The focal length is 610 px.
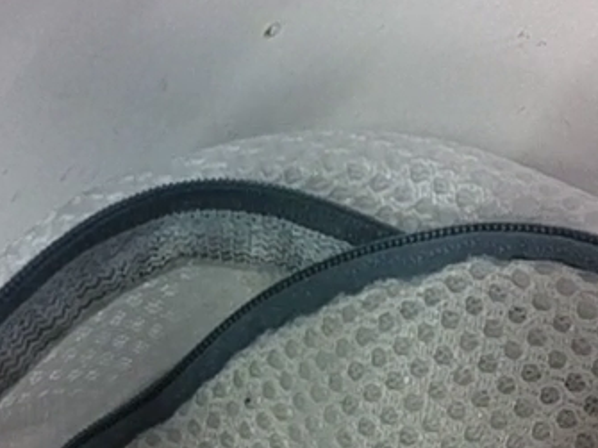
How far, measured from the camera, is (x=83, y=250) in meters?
0.11

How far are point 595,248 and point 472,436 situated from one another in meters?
0.03

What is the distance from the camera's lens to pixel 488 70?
0.12 m

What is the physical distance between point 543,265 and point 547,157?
0.03 meters

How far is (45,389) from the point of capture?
11.3cm

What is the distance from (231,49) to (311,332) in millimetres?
87

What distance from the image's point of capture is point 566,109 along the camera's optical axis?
0.375 ft

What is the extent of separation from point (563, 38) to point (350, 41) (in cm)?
4.9

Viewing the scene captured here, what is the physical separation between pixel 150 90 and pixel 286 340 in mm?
90

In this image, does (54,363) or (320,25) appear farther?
(320,25)

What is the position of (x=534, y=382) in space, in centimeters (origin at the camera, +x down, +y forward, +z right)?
(2.2, 8.2, 3.4)

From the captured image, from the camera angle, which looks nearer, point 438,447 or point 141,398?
point 438,447

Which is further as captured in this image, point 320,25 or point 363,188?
point 320,25

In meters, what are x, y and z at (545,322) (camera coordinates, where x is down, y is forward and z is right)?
(0.014, 0.085, 0.036)

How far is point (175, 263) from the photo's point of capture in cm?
11.7

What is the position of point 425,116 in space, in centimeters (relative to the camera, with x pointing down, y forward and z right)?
(-2.2, 12.5, 2.6)

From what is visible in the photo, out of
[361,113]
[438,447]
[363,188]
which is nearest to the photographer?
[438,447]

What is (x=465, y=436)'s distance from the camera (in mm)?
84

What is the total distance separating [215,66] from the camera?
0.505 ft

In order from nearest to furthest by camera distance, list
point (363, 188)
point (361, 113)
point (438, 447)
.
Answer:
point (438, 447), point (363, 188), point (361, 113)

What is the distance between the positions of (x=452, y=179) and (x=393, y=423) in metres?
0.04

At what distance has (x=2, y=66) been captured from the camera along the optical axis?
0.647 feet

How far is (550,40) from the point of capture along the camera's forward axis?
12.2 centimetres
